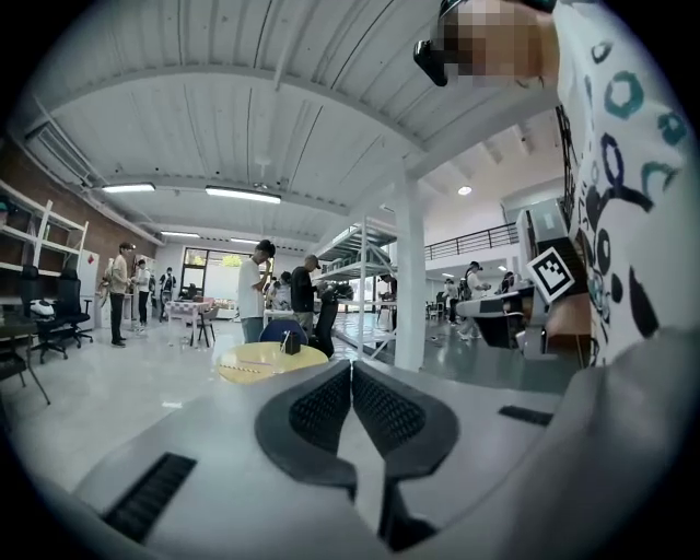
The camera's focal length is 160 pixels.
Question: What's the camera's distance to the point at (245,164)? No need to be exact.
Answer: ~6 ft

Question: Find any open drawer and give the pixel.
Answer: no open drawer in view

